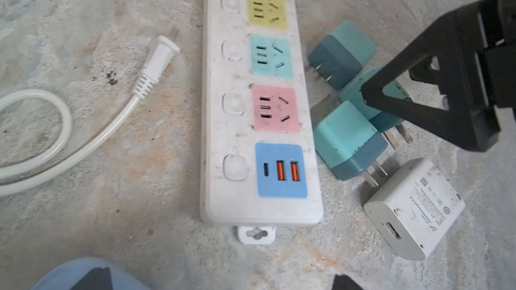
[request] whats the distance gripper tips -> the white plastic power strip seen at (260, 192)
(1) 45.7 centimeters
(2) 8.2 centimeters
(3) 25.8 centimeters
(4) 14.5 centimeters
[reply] 2
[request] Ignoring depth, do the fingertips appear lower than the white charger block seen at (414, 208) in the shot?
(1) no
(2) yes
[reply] 2
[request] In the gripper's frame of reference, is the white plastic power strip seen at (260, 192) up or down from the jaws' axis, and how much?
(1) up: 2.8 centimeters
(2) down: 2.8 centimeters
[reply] 2
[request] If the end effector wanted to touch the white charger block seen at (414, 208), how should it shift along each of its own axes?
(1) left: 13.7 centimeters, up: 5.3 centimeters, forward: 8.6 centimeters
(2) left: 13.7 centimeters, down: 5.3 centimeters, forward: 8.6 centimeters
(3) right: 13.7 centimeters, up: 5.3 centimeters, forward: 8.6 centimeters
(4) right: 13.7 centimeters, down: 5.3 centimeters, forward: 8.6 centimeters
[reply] 4
